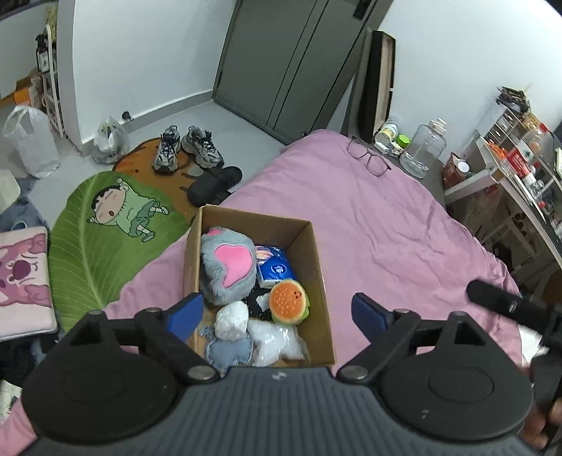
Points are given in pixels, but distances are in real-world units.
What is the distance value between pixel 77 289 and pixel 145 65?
1023mm

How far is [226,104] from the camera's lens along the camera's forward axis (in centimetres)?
151.5

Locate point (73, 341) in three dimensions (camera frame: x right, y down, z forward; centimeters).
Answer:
(-7.1, 3.7, 6.4)

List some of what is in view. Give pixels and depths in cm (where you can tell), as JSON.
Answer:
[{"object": "burger plush", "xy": [288, 301], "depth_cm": 32.8}, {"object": "leaf rug", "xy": [91, 245], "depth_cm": 75.8}, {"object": "glasses", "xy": [372, 159]}, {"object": "pink bedspread", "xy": [369, 228], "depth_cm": 53.8}, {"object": "pale blue soft toy", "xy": [228, 349], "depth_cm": 29.9}, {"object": "cardboard box", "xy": [197, 253], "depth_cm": 28.3}]

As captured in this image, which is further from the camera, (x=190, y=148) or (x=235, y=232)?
(x=190, y=148)

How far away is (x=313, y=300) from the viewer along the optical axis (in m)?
0.332

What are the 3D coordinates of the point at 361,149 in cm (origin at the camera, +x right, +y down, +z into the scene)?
(23.3, -23.7, 68.7)

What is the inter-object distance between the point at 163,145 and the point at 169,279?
2.908 feet

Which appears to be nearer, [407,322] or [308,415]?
[308,415]

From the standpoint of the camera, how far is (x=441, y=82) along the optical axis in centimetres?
83.7

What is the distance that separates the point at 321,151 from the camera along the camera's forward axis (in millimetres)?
644

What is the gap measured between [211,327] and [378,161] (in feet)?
2.015

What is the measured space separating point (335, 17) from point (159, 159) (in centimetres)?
105.0

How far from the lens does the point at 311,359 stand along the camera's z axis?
31.1 centimetres

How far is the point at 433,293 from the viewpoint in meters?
0.483

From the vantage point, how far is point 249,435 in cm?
4.0

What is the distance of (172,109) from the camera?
1299 millimetres
